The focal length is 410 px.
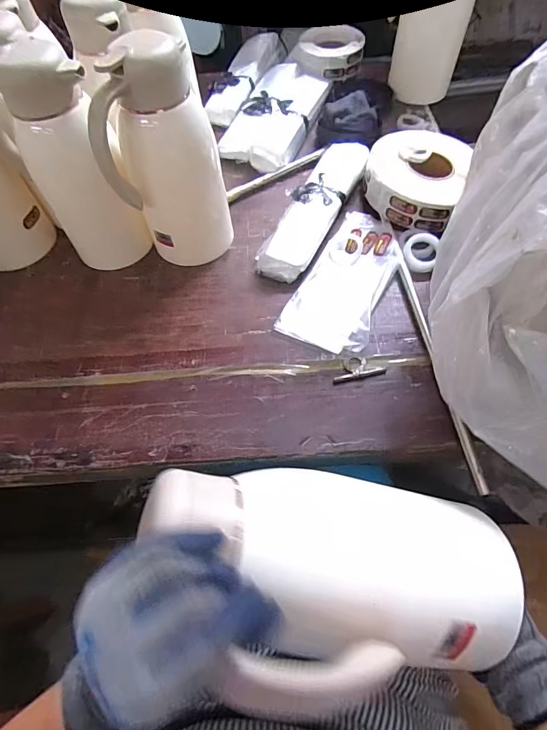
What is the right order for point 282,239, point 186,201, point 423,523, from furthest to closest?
point 282,239
point 186,201
point 423,523

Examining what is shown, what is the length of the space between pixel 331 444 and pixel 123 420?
269 mm

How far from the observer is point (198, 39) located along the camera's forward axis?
37.03 inches

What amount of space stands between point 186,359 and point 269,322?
0.13 m

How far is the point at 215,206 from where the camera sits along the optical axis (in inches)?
24.10

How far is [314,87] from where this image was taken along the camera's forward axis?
2.808ft

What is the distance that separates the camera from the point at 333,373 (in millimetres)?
557

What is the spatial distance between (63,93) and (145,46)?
0.11m

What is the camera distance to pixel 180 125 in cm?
51.7

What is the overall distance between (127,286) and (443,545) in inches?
21.90

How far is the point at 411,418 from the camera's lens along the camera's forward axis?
52.0 cm

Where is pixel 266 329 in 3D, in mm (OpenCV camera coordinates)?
(-11, -52, 592)

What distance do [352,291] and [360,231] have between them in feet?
0.41

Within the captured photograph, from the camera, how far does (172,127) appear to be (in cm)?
51.2

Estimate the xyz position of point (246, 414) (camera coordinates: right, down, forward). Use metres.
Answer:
(-0.035, 0.065, 0.534)

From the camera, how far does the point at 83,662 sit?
0.678ft

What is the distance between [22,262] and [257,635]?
664mm

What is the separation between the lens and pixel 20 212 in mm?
634

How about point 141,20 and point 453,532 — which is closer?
point 453,532

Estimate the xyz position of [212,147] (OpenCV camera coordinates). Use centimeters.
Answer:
(-8.5, -30.3, 57.0)

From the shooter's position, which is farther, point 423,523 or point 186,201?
point 186,201

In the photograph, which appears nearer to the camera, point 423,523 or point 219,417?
point 423,523

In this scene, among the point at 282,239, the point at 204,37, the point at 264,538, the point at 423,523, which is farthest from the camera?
the point at 204,37
